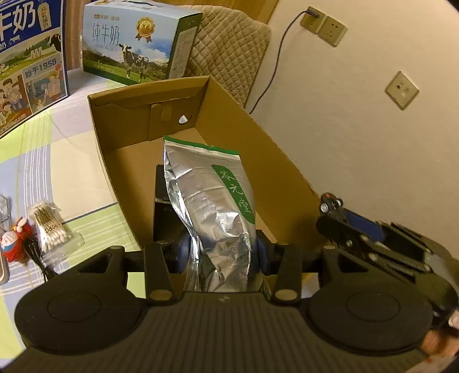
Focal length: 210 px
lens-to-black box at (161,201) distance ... 19.9 centimeters.
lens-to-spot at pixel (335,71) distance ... 58.1 centimeters.
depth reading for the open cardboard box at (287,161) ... 28.5 centimeters.
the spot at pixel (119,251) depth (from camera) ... 8.7 centimeters.
